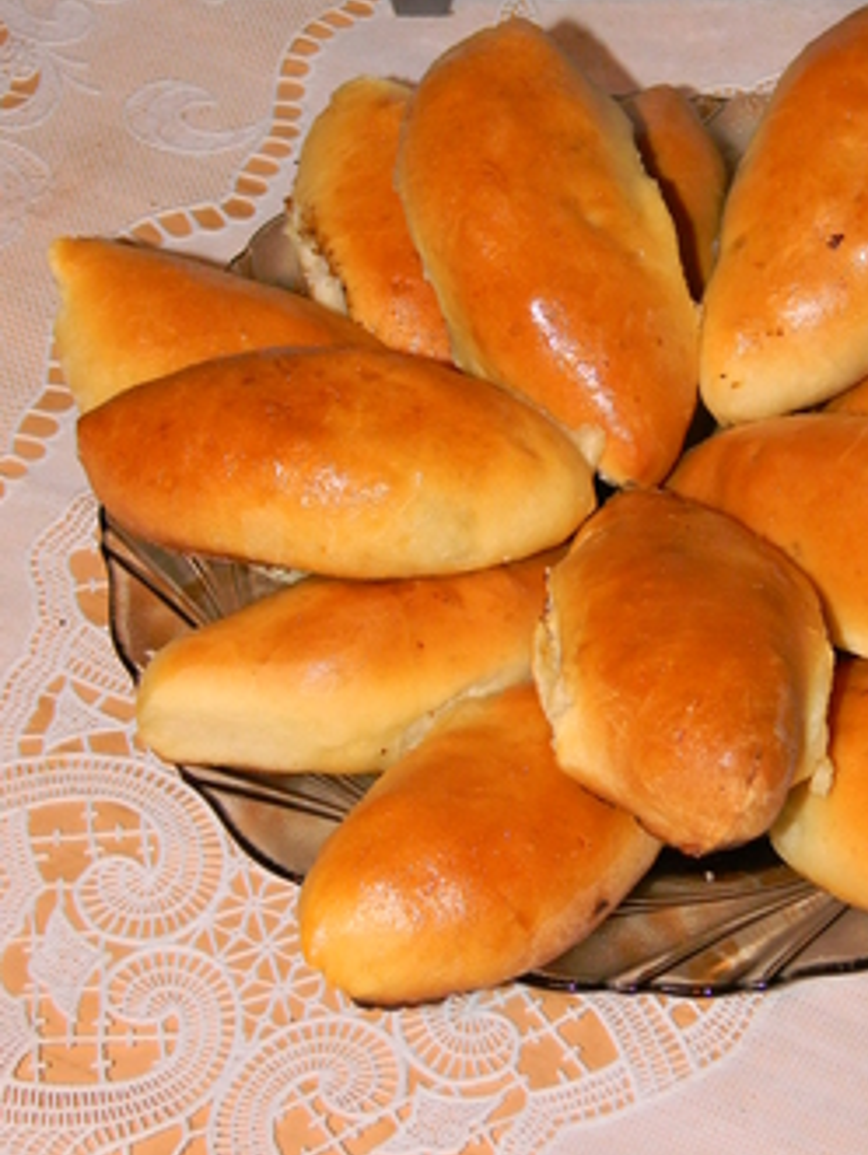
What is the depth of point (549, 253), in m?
0.524
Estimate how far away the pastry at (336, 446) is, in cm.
51.1
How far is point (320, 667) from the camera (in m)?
0.499
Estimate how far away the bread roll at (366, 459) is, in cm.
51.1
